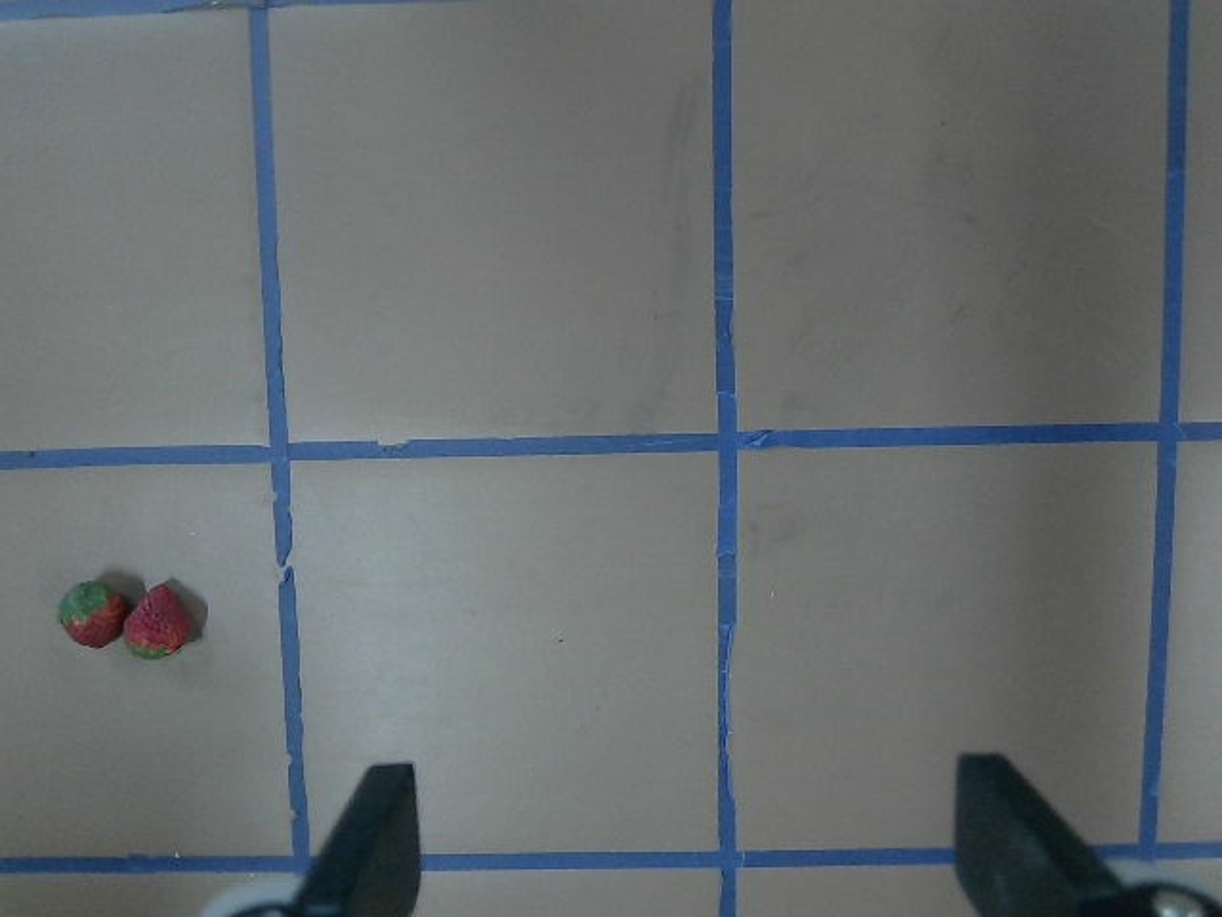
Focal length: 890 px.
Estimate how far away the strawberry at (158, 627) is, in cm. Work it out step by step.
True size ≈ 3.0 cm
Endpoints: (138, 607), (179, 648)
Apparent size = √((179 − 138)² + (648 − 607)²) = 58 px
Depth = focal length × true size / apparent size = 890 × 3.0 / 58 = 46.0 cm
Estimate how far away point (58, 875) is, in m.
0.51
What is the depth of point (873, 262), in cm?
46.9
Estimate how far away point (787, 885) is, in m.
0.50
